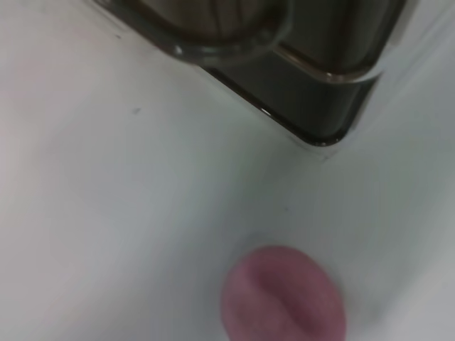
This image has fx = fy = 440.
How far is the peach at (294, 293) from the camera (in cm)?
26.3
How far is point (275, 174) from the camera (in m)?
0.30
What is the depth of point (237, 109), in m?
0.31
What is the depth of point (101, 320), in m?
0.28
